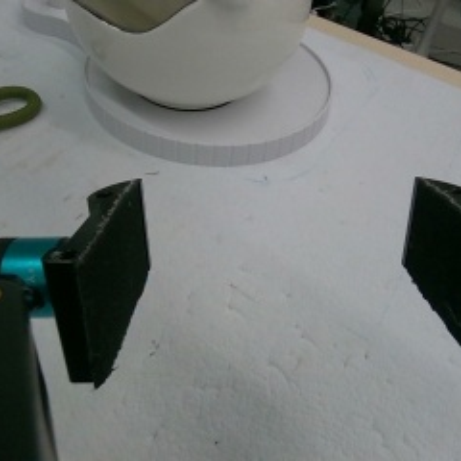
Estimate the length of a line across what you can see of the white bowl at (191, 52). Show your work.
Real span ~ 10.7 cm
Edges: (89, 54), (291, 54)
Span in pixels = 291 - 89 = 202 px
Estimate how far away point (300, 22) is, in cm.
21.7
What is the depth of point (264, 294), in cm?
18.9
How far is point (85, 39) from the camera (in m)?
0.212
